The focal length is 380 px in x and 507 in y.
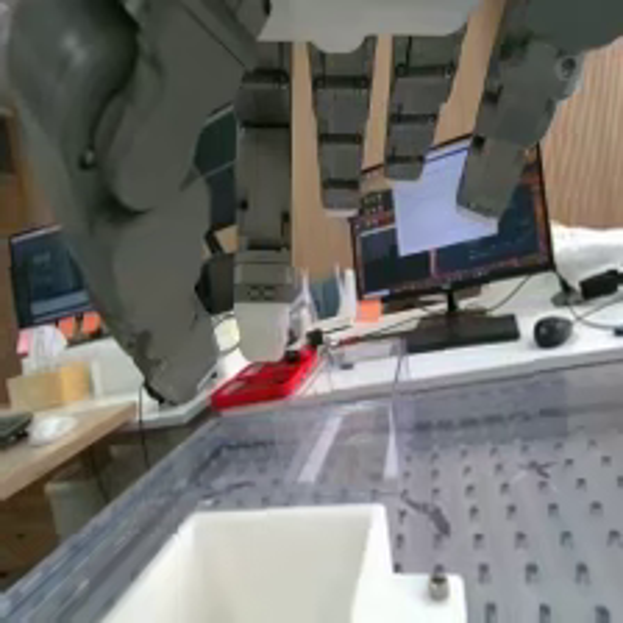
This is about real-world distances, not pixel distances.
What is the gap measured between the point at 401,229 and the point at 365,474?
0.871m

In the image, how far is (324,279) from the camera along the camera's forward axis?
2.820 m

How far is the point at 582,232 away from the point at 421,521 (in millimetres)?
1002

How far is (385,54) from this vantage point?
101.86 inches

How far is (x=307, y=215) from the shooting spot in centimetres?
282.3

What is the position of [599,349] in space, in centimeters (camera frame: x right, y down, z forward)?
(50.6, 5.2, 67.2)

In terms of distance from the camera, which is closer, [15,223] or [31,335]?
[31,335]

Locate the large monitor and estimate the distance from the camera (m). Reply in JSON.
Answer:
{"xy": [527, 243], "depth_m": 0.990}

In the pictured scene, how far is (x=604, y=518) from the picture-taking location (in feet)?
0.749

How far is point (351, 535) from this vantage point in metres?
0.178

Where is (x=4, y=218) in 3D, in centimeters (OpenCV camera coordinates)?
(-261.4, -58.3, 317.5)

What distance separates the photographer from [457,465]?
316mm

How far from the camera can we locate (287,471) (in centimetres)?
39.0

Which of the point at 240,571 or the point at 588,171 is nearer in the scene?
the point at 240,571

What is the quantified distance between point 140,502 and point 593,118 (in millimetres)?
2665

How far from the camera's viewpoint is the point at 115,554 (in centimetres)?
32.3

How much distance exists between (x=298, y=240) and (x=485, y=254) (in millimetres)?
1932

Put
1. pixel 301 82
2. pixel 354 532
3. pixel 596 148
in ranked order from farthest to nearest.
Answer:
pixel 301 82, pixel 596 148, pixel 354 532
